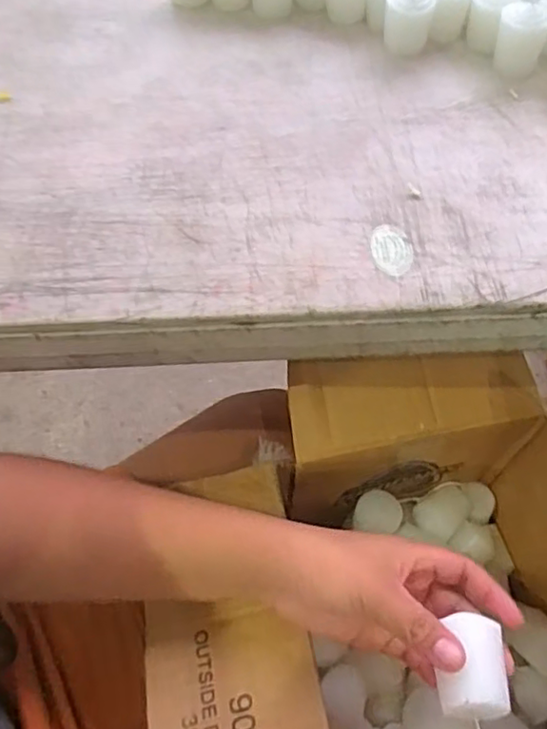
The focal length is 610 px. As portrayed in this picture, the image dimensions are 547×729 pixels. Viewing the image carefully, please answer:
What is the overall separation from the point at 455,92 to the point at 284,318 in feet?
0.838

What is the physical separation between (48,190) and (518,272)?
30.6cm

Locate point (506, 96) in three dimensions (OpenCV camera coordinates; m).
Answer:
(0.186, -0.214, 0.454)

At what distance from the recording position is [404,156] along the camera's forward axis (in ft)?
1.376

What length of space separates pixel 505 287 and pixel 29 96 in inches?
14.56

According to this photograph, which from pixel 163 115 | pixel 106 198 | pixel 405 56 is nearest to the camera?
pixel 106 198

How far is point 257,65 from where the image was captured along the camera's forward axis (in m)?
0.480

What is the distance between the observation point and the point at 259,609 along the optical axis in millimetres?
395

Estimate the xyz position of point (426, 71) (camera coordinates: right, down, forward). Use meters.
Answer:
(0.127, -0.243, 0.475)

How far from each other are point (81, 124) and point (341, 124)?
188 millimetres

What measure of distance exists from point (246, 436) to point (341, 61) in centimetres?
32.5

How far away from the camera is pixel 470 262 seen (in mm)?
366

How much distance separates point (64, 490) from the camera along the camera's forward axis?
36.8cm

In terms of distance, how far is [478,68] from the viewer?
0.478 metres

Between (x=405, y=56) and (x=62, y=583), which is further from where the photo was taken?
(x=405, y=56)

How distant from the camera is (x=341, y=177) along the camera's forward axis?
407 millimetres

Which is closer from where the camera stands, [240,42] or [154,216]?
[154,216]

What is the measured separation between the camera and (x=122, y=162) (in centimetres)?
41.2

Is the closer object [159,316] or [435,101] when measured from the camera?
[159,316]

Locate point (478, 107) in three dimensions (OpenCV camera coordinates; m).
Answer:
(0.160, -0.201, 0.447)

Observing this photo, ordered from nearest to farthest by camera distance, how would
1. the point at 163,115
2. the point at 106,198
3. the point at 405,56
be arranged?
the point at 106,198 < the point at 163,115 < the point at 405,56

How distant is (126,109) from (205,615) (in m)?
0.356

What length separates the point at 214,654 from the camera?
0.386 m
